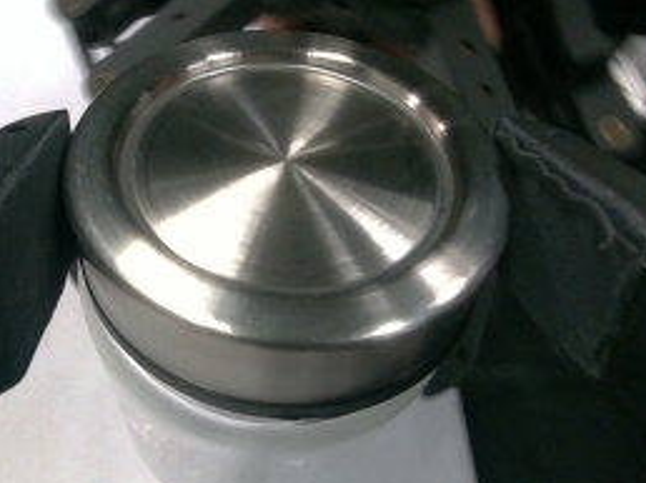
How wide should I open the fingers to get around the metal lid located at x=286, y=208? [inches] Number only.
2.6
